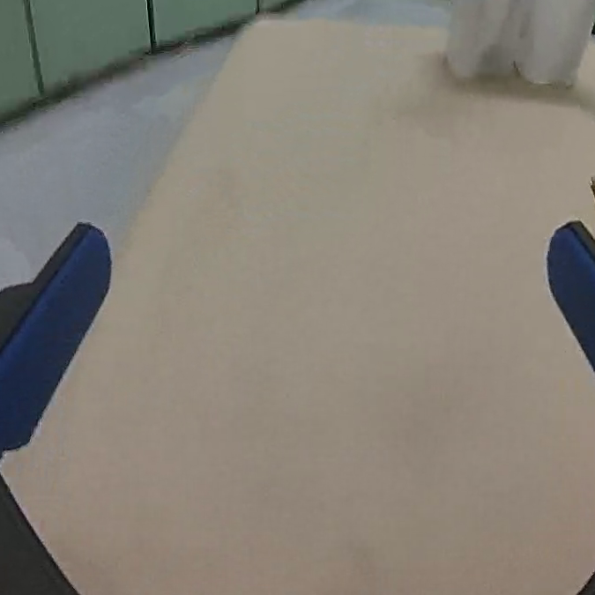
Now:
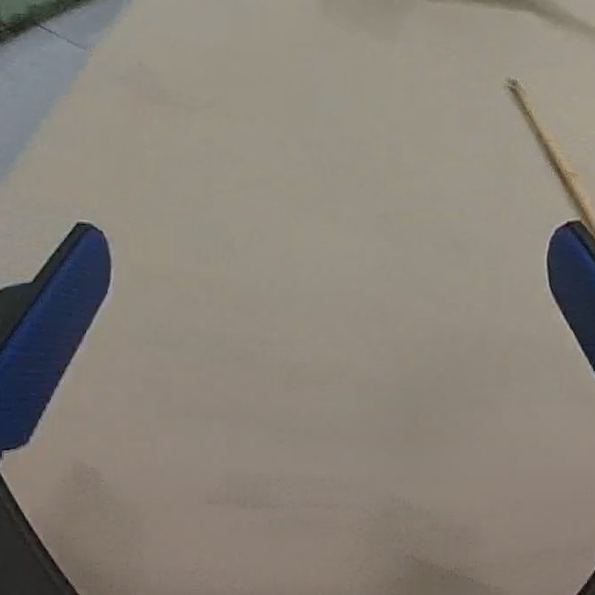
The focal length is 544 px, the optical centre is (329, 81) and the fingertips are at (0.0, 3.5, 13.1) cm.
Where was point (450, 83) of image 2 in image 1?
[507, 183]
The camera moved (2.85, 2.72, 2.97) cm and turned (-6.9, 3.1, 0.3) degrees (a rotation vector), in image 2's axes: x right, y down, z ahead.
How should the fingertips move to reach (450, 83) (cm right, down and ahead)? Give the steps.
Same point in image 1: (507, 183)
Lens distortion: too large to triangulate
Depth by eye ≈ 35.7 cm
Right of the camera ≈ 8.1 cm
Down from the camera ≈ 0.1 cm
Offset = (right, down, depth) - fingertips = (8.1, 0.1, 35.7) - (0.0, 3.5, 13.1) = (8.1, -3.4, 22.6) cm
Between the fingers? no
